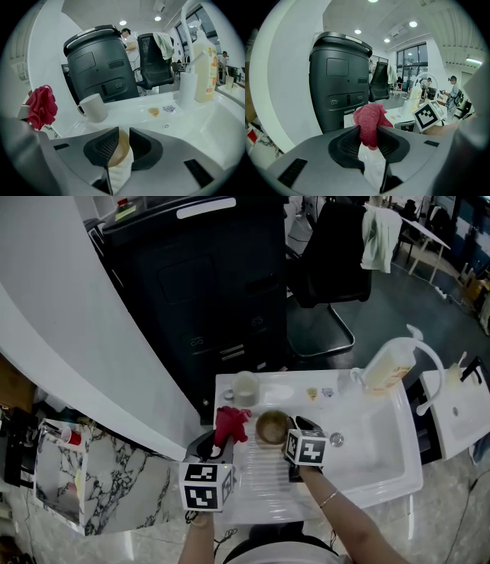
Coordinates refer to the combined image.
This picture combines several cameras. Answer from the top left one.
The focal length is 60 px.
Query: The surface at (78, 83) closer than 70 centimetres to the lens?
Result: yes
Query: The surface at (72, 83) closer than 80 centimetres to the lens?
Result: yes
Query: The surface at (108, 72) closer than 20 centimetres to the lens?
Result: no
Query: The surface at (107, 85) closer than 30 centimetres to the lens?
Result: no
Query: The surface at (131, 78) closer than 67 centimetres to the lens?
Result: yes
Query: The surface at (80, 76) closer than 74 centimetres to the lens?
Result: yes
